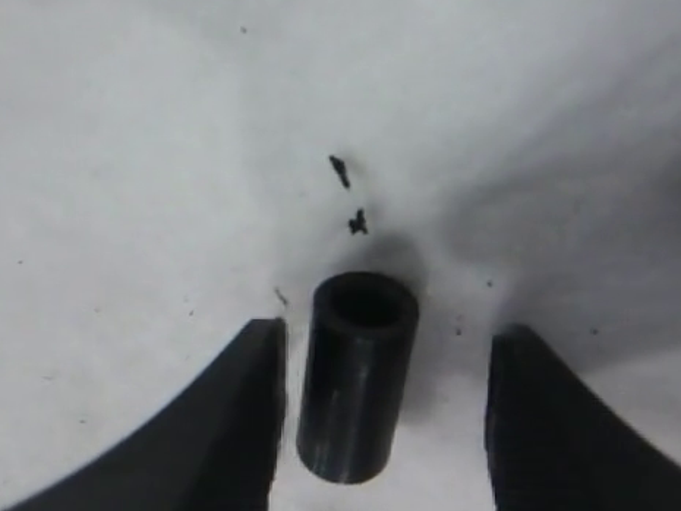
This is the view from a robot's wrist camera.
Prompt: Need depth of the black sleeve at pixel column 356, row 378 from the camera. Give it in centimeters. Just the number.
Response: 11.8

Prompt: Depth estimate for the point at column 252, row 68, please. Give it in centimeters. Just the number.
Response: 11.4

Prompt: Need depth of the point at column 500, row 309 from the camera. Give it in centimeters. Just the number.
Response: 11.8

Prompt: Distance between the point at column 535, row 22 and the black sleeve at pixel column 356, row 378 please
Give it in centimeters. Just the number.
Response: 6.2

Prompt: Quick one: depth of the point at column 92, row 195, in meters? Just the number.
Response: 0.139

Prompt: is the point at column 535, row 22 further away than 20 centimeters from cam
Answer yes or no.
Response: no

